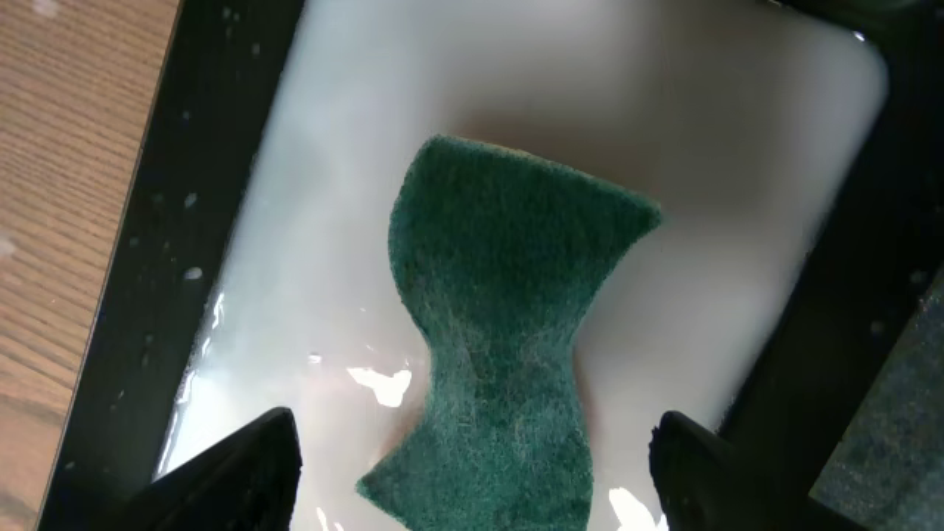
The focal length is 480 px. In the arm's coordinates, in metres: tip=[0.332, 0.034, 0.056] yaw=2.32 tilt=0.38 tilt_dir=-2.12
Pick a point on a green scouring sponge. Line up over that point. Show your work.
Green scouring sponge: at (511, 295)
Spot straight below the gripper: (485, 382)
Gap right in the image: about 0.007 m
Gap up in the image: about 0.024 m
Image right, in the arm's axes = (cos(yaw), sin(yaw)) = (cos(2.32), sin(2.32)) = (-0.681, 0.732)
Image up, in the arm's axes = (-sin(yaw), cos(yaw)) = (-0.732, -0.681)
Move = gap right * image right + gap up * image up = 0.007 * (-0.681, 0.732) + 0.024 * (-0.732, -0.681) = (-0.022, -0.011) m
New position = tip + move = (0.332, 0.034) + (-0.022, -0.011) = (0.310, 0.023) m
Length of the move = sqrt((-0.022)^2 + (-0.011)^2) = 0.025 m
Lined up before the move (within 0.02 m)? 0.025 >= 0.02, so no
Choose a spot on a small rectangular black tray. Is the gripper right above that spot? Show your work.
Small rectangular black tray: at (160, 221)
Spot straight below the gripper: (485, 382)
Gap right in the image: about -0.093 m
Gap up in the image: about 0.041 m
Image right, in the arm's axes = (cos(yaw), sin(yaw)) = (cos(2.32), sin(2.32)) = (-0.681, 0.732)
Image up, in the arm's axes = (-sin(yaw), cos(yaw)) = (-0.732, -0.681)
Move = gap right * image right + gap up * image up = -0.093 * (-0.681, 0.732) + 0.041 * (-0.732, -0.681) = (0.033, -0.096) m
New position = tip + move = (0.332, 0.034) + (0.033, -0.096) = (0.365, -0.062) m
Length of the move = sqrt(0.033^2 + (-0.096)^2) = 0.102 m
Lined up (within 0.02 m)? 0.102 >= 0.02, so no
